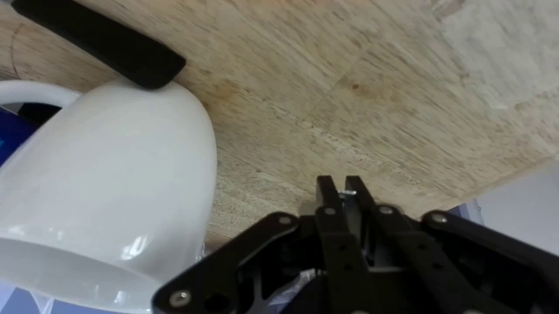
### Distance of the white mug at pixel (x=116, y=174) from the lens? [inches] Round it.
About 5 in.

### Which sits further from the lens, the silver teaspoon at pixel (x=347, y=192) or pixel (x=461, y=279)?
The silver teaspoon at pixel (x=347, y=192).

### closer to camera: pixel (x=479, y=265) or pixel (x=71, y=295)?
Pixel (x=479, y=265).

